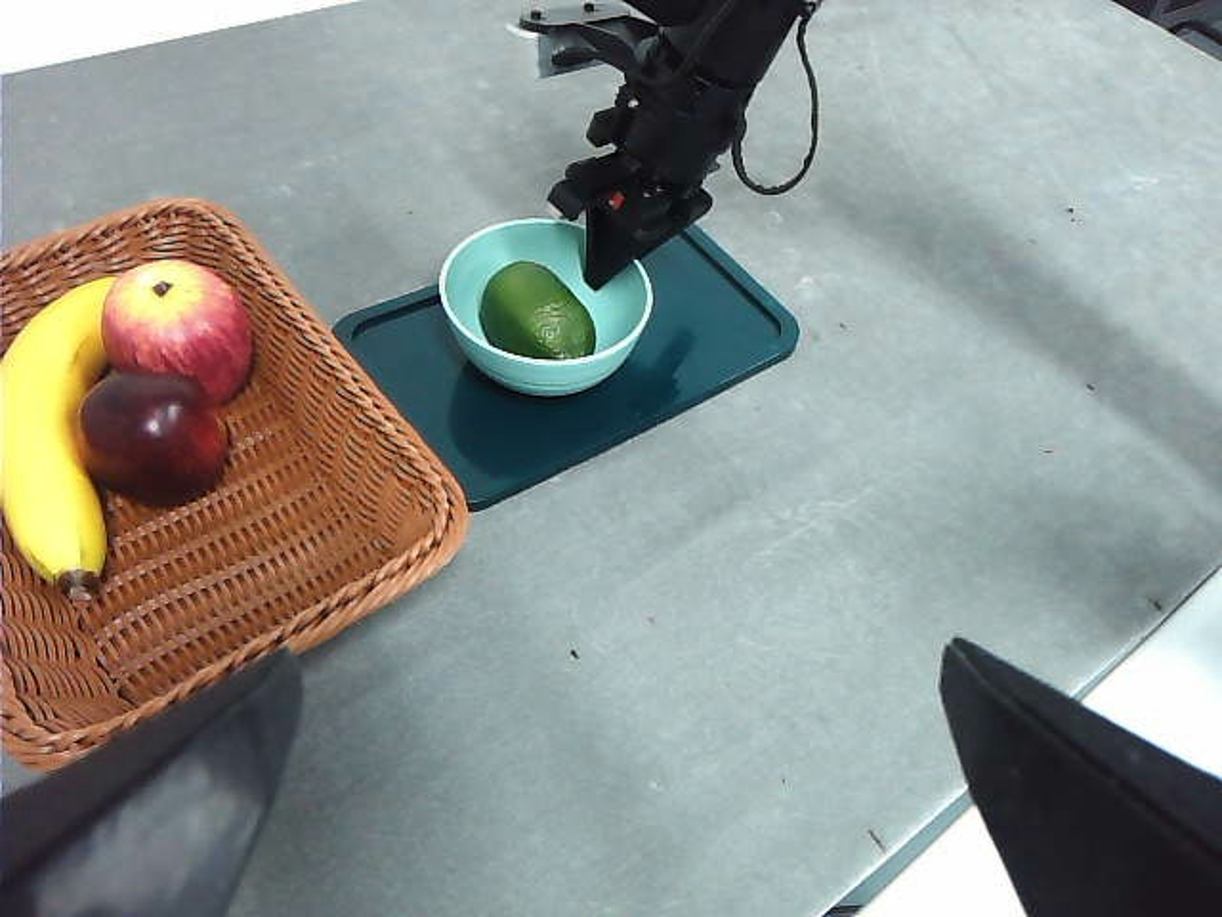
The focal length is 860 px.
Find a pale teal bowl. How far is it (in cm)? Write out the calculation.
Pixel: (501, 369)
Edges: (452, 251), (626, 357)
Size in pixels = sqrt((626 - 452)**2 + (357 - 251)**2) = 204 px
True size ~ 12.1 cm
Distance = focal length * true size / size in pixels = 860 * 12.1 / 204 = 51.0 cm
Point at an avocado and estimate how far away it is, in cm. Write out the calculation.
Pixel: (537, 312)
Edges: (482, 311), (587, 311)
Size in pixels = 587 - 482 = 105 px
True size ~ 6.2 cm
Distance = focal length * true size / size in pixels = 860 * 6.2 / 105 = 50.8 cm
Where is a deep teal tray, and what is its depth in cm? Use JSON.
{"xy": [716, 348], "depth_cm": 55.6}
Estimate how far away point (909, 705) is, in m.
0.42
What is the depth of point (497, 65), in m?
0.74
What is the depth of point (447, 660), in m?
0.42
